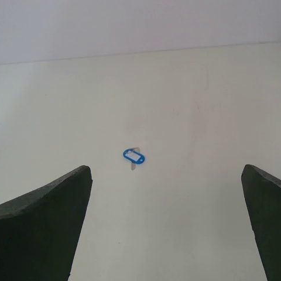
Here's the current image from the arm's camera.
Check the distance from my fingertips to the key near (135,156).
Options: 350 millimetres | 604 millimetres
350 millimetres
